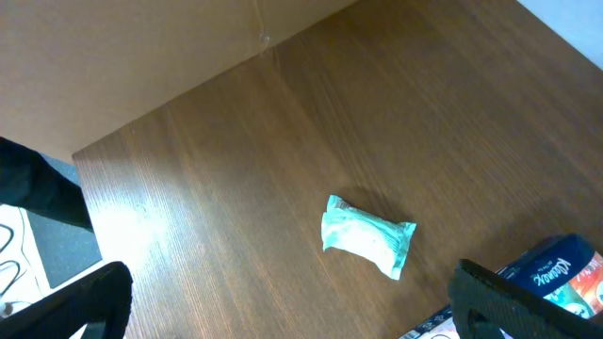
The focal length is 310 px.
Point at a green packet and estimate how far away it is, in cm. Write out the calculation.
Pixel: (356, 232)
Endpoints: (321, 222), (407, 252)
Apparent size = sqrt((407 - 321)^2 + (252 - 222)^2) = 91 px
Physical size: about 11.4 cm
Distance from the camera = focal length * physical size / apparent size = 310 * 11.4 / 91 = 38.8 cm
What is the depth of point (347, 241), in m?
0.40
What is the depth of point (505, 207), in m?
0.42
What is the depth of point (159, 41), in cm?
43.2
